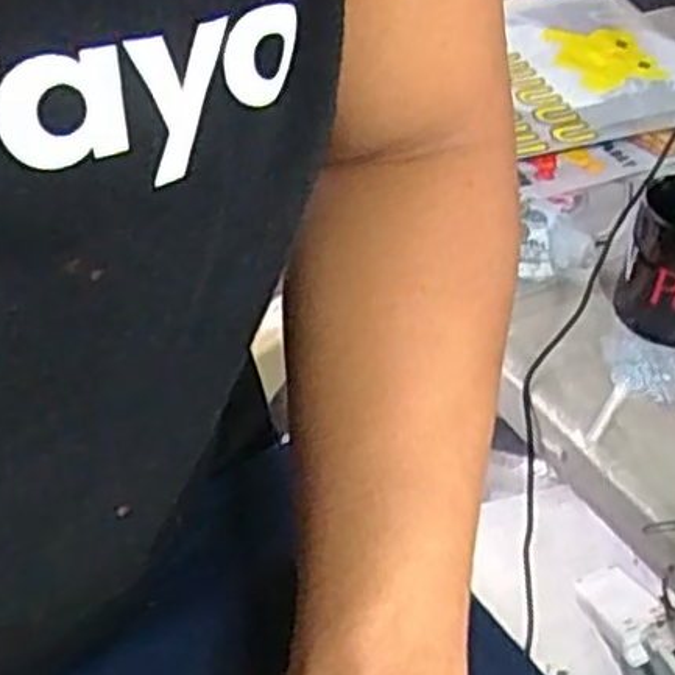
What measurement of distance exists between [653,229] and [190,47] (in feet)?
1.70

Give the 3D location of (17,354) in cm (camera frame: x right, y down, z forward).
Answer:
(-7.4, 0.4, 23.9)

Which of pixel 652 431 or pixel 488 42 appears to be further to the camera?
pixel 652 431

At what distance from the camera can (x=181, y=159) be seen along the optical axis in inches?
8.98

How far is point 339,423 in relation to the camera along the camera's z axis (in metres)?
0.33

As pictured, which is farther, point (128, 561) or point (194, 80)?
point (128, 561)

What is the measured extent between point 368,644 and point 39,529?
10.0 cm

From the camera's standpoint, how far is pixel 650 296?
677mm

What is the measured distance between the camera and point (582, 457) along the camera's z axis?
2.026 feet

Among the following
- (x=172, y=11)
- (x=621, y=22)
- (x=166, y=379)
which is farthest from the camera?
(x=621, y=22)

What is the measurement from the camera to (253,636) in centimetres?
35.5

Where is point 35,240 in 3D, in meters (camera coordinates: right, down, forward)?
(-0.065, -0.021, 0.220)

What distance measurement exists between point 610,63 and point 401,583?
760 mm

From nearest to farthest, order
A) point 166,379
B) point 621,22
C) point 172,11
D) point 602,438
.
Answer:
point 172,11 → point 166,379 → point 602,438 → point 621,22

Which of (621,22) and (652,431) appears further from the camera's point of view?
(621,22)

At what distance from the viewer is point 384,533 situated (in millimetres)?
307

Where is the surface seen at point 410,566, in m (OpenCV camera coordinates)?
(0.023, 0.070, 0.305)

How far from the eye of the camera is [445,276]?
1.100ft

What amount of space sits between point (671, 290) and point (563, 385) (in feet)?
0.35

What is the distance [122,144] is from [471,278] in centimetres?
15.7

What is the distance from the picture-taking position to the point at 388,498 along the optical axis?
31.2 cm

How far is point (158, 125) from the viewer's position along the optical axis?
0.22 metres

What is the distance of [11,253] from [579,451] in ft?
1.53
